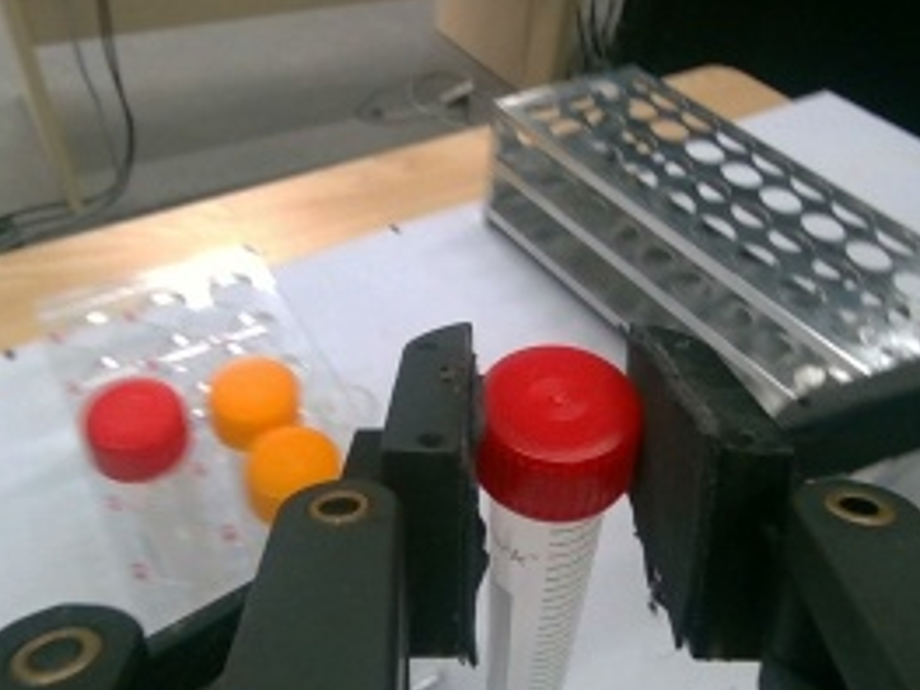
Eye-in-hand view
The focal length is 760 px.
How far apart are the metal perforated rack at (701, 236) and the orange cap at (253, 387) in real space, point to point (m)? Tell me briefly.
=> 0.219 meters or so.
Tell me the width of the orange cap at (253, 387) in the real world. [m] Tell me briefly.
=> About 0.020 meters.
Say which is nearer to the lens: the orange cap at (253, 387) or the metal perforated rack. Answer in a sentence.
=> The orange cap is nearer.
